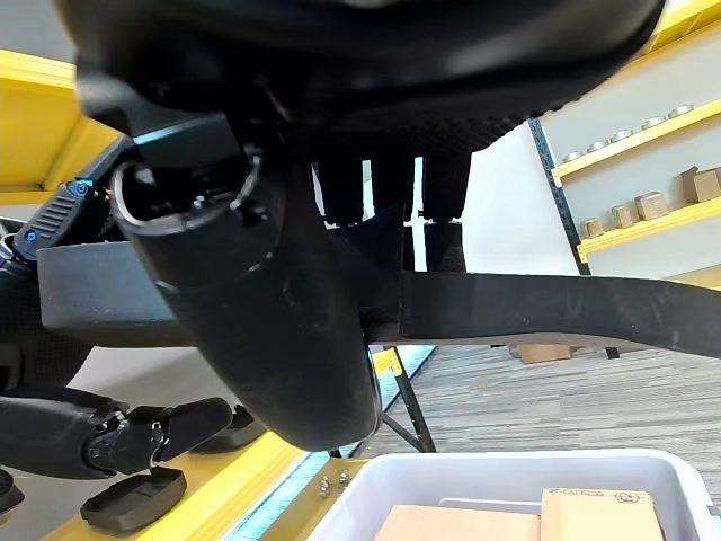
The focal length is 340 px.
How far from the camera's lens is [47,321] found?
12.0cm

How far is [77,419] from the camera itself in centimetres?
14.9

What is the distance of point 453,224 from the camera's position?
121 mm

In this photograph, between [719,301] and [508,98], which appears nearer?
[508,98]

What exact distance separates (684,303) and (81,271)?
0.196 meters

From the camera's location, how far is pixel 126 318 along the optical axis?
115mm

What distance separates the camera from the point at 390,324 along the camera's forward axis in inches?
3.77

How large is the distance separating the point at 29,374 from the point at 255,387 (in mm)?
172

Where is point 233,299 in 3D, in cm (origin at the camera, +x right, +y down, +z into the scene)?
(-2.4, 0.4, 6.3)

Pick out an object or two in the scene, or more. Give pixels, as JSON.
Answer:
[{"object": "box", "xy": [496, 479]}]

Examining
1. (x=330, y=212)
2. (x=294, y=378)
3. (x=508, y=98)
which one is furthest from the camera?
(x=330, y=212)

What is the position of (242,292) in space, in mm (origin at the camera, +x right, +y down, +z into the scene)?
(-22, 2, 63)

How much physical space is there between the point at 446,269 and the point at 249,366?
0.073 meters

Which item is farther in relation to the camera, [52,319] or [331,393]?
[52,319]

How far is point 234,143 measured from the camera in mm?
53

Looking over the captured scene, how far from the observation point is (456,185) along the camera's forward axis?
0.355 ft

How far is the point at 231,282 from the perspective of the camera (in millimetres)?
61

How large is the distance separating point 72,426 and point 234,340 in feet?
0.458
